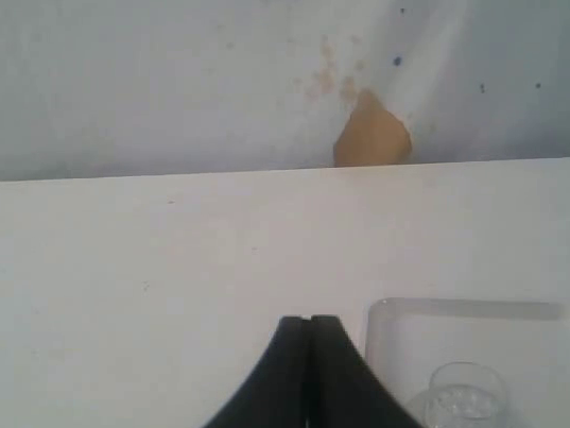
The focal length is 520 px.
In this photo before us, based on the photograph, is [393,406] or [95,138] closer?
[393,406]

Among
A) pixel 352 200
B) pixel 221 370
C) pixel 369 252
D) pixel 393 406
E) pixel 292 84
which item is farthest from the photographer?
pixel 292 84

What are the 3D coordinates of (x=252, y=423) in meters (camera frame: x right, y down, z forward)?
(-0.005, 0.029, 0.074)

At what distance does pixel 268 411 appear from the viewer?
7.7 cm

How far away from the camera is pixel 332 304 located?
0.455 metres

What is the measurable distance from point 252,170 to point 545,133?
40.7 centimetres

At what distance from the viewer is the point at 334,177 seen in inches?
26.94

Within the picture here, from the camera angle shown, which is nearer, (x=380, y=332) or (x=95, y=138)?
(x=380, y=332)

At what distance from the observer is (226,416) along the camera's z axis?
0.076 meters

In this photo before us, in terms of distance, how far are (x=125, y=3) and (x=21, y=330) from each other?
1.358ft

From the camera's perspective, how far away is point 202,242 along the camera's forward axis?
0.571m

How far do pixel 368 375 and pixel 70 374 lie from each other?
1.261ft

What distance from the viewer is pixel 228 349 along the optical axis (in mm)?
419

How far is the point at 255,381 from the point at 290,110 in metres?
0.650

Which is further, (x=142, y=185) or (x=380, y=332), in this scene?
(x=142, y=185)

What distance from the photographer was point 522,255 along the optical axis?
490 mm

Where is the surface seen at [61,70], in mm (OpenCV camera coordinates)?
(-299, -192, 711)

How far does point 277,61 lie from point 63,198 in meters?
0.339

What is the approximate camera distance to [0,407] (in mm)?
393

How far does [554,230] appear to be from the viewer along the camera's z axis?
52.1cm

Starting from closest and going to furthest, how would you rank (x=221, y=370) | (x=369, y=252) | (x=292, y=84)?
1. (x=221, y=370)
2. (x=369, y=252)
3. (x=292, y=84)

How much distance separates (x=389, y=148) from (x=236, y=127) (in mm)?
216

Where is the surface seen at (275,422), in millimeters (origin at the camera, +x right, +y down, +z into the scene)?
(-1, 29, 74)
